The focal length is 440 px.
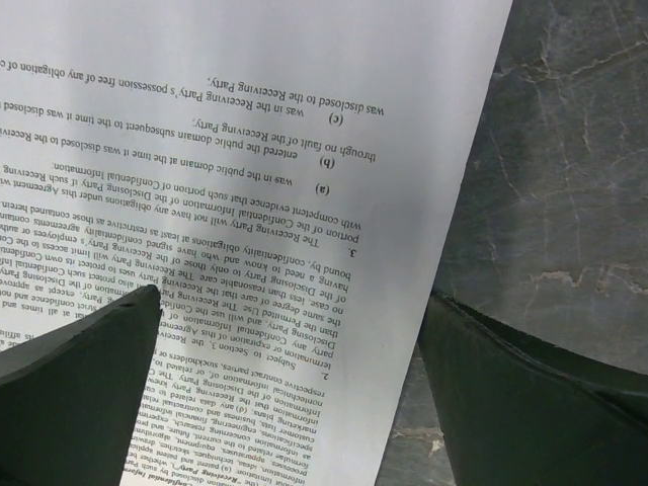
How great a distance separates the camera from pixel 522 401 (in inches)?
3.29

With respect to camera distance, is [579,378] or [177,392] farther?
[177,392]

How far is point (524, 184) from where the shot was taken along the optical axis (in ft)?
0.47

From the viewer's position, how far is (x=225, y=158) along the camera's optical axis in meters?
0.14

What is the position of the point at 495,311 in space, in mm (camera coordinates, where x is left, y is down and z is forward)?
(-59, 24, 157)

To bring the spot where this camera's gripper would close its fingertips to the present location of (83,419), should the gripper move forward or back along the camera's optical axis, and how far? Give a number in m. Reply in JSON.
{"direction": "back", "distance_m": 0.058}

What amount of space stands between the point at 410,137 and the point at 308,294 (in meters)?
0.06

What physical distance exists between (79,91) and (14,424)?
10.7cm

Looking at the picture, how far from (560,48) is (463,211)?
0.178ft

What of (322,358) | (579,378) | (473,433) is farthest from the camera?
(322,358)

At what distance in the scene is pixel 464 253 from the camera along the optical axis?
0.498 ft

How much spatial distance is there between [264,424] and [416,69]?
0.14 m

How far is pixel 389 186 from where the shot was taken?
145 millimetres

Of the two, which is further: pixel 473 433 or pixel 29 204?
pixel 29 204

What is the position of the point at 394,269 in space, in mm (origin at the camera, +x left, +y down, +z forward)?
(-24, 9, 153)

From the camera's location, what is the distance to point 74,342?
0.09 m

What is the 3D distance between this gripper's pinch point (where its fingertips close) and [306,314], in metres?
0.01

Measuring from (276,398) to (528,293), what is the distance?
0.10 m

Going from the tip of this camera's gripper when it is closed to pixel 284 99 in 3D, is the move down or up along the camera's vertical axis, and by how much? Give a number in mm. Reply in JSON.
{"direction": "up", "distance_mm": 63}

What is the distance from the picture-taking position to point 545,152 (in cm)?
14.2

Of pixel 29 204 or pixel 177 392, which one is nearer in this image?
pixel 29 204

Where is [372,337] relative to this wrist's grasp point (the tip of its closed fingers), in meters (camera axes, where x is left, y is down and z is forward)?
(-0.031, 0.017, 0.012)

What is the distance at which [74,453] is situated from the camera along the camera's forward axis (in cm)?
8.7

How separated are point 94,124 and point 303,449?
14.4cm

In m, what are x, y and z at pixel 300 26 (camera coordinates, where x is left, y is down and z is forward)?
(0.007, -0.065, 0.131)

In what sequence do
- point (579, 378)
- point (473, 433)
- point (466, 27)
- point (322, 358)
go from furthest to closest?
point (322, 358) → point (466, 27) → point (473, 433) → point (579, 378)

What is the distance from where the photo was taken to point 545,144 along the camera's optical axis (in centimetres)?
14.1
